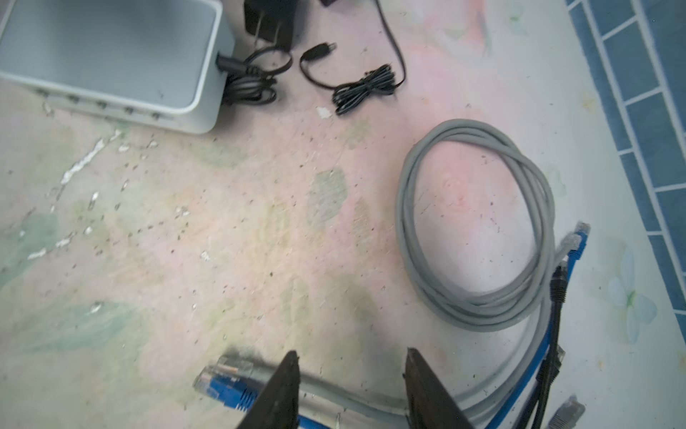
The depth of point (223, 336) is 0.165 meters.
The z-distance from the camera to point (175, 315) is 0.157 meters.
Between point (274, 327) and point (534, 147), the object deeper in the scene is point (534, 147).
Of point (416, 221) and point (125, 355), the one nearer the lens is point (125, 355).
The camera is separated from point (86, 216) by 0.147 meters.
